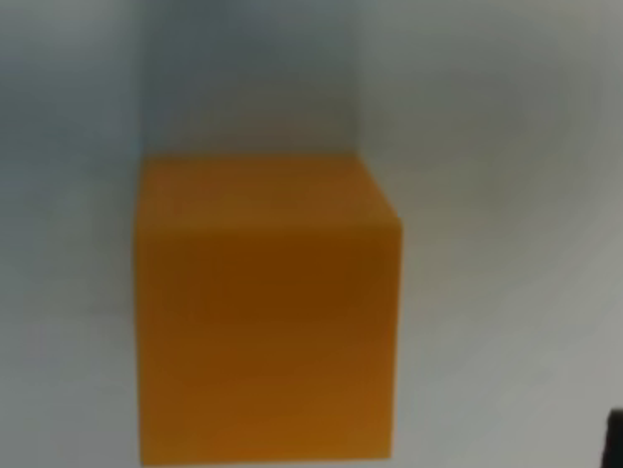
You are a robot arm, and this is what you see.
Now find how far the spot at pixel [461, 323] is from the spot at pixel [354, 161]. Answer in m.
I get 0.040 metres.
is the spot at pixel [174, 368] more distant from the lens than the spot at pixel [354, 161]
no
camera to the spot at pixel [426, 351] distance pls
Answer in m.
The camera is 0.204 metres from the spot at pixel [426, 351].
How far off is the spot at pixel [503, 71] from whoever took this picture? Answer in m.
The spot at pixel [503, 71] sits about 0.189 metres away.
